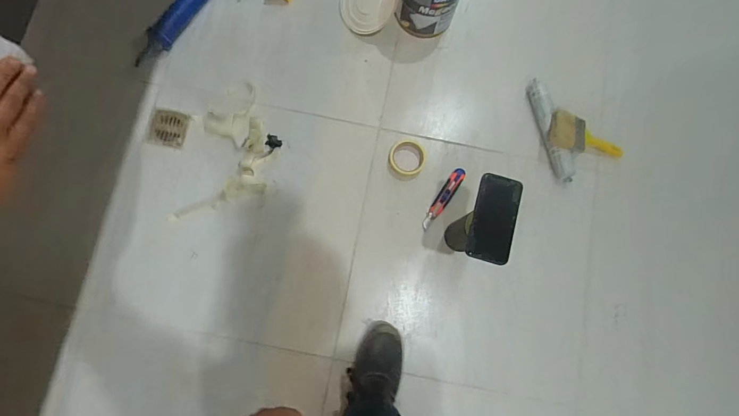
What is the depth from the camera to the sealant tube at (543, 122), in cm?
97.9
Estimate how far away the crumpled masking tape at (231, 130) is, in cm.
97.6
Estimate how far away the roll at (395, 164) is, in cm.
98.5
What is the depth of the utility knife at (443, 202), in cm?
97.9
